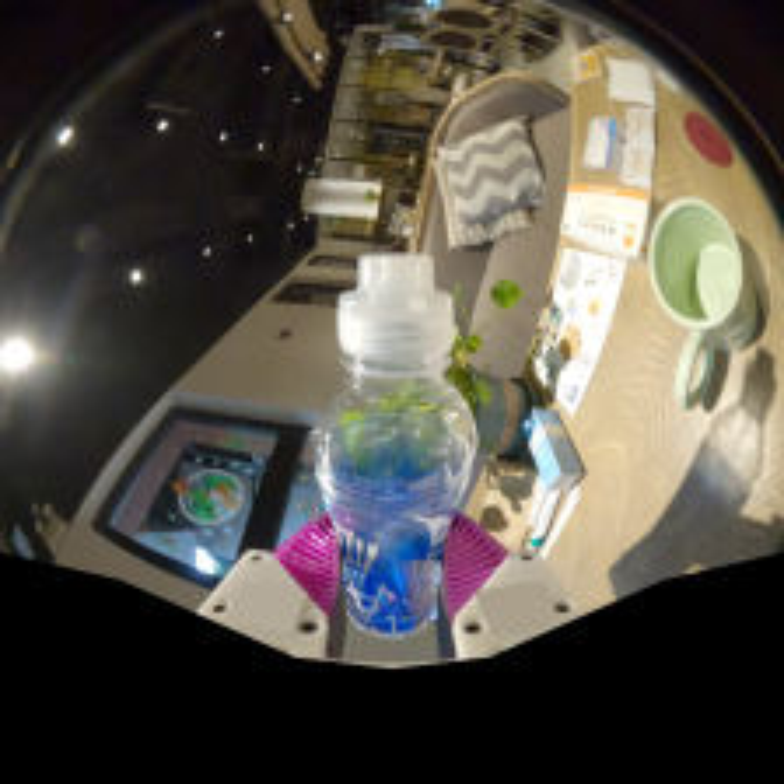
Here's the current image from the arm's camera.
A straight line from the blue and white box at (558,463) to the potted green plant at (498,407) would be 0.135 metres long.
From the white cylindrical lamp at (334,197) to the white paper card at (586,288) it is 5.161 metres.
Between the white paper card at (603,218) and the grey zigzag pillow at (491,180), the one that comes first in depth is the white paper card.
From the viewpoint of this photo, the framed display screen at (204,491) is 1.319 metres away.
